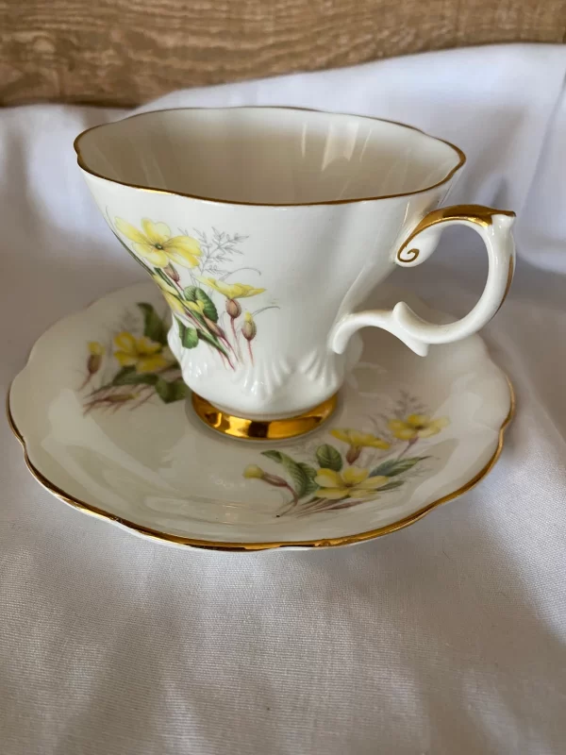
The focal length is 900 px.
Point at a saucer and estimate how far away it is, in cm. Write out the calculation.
Location: (249, 487)
Edges: (11, 423), (498, 449)
Size in pixels = √((498 − 11)² + (449 − 423)²) = 488 px
Actual size ≈ 12.7 cm
Depth = focal length × actual size / size in pixels = 900 × 12.7 / 488 = 23.4 cm
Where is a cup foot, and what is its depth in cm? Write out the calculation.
Location: (262, 425)
Edges: (196, 413), (323, 421)
Size in pixels = √((323 − 196)² + (421 − 413)²) = 127 px
Actual size ≈ 3.5 cm
Depth = focal length × actual size / size in pixels = 900 × 3.5 / 127 = 24.8 cm
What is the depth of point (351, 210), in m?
0.20
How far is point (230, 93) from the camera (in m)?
0.29
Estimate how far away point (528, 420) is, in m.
0.24
